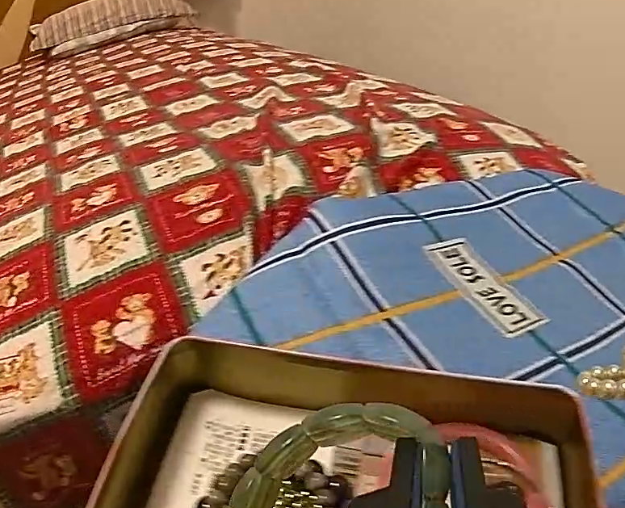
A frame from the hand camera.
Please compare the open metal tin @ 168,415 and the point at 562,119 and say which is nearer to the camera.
the open metal tin @ 168,415
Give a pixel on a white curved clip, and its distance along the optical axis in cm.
not in this picture
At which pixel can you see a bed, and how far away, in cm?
23,221, 46.5 cm
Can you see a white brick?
no
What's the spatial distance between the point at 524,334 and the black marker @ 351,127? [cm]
can't see any black marker
